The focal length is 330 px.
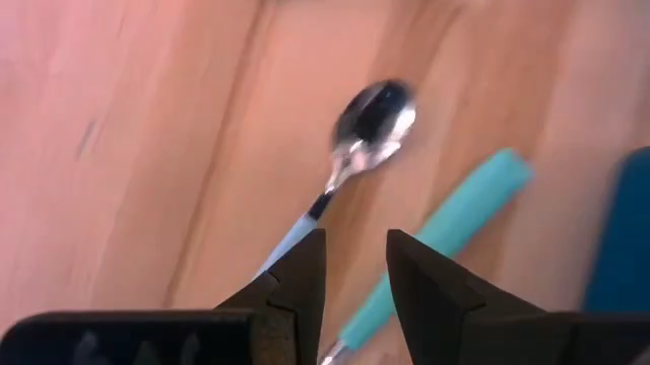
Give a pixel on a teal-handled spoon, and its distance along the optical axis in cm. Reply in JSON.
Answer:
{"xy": [446, 238], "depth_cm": 14.6}

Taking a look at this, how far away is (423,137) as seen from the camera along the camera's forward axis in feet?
0.497

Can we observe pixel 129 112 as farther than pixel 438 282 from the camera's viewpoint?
Yes

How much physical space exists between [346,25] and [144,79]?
0.303 feet

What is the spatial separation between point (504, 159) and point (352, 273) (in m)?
0.085

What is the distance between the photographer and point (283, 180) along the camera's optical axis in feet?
0.485

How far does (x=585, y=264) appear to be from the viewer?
0.158m

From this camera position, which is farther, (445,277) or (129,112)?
(129,112)

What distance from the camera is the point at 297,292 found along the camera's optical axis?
0.065 metres

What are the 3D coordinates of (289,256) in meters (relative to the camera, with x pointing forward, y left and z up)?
(0.083, 0.010, -0.018)

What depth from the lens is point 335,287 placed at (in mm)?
151

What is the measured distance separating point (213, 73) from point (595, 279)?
200mm

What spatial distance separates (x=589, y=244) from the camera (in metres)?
0.158

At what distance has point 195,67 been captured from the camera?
144mm

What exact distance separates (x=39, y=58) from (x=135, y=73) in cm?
4.0

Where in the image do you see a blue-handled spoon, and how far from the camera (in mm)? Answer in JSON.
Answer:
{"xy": [349, 161], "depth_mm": 149}

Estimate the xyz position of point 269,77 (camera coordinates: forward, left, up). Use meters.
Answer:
(0.146, 0.026, 0.048)

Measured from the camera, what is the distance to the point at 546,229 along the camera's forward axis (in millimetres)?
157
